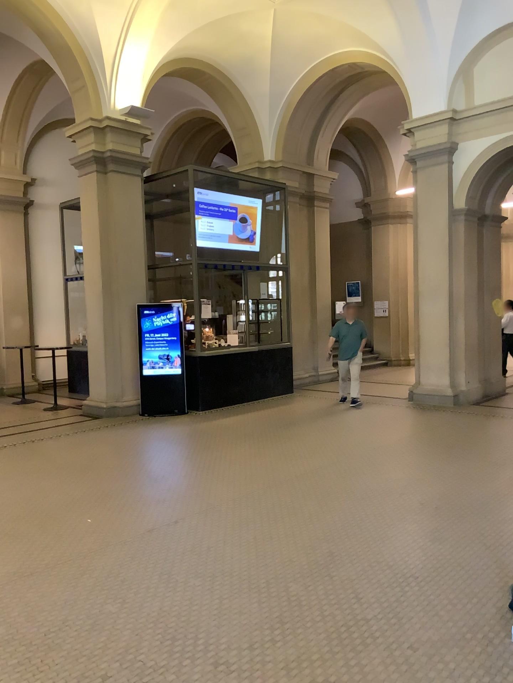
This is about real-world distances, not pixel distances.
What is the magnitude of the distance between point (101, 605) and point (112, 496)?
6.09 feet

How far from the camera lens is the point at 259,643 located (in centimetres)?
278

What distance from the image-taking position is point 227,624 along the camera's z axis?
2.95 meters

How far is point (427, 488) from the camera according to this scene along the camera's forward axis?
4.98 meters

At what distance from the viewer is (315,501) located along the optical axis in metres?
4.77

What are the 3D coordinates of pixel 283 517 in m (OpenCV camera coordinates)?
(0.22, 1.43, 4.43)

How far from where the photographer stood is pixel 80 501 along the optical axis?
486cm

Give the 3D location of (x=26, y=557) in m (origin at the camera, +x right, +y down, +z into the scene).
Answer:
(-1.53, 1.50, 3.80)

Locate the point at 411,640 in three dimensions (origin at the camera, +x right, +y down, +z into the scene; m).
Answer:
(0.76, 1.50, 2.77)

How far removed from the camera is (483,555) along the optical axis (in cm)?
366

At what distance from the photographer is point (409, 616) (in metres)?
2.98

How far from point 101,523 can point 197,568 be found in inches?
45.2

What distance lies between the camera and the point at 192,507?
15.4ft

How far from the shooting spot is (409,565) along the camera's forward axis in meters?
3.55
